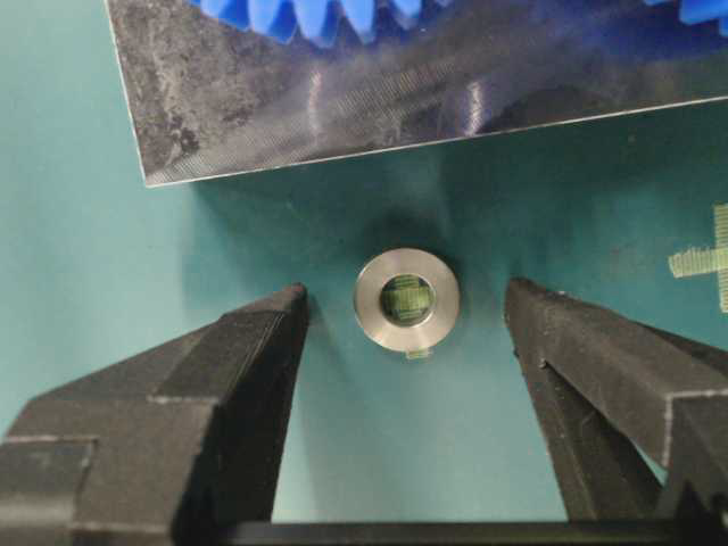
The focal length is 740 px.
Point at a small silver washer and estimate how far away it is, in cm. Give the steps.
Position in the image: (403, 262)
Endpoints: (354, 300), (458, 300)
Size in pixels = 458 - 354 = 104 px
Actual size ≈ 2.4 cm
Depth = focal length × actual size / size in pixels = 740 × 2.4 / 104 = 17.1 cm
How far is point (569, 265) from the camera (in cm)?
16.8
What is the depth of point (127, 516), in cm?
6.9
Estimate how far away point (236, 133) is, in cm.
14.1
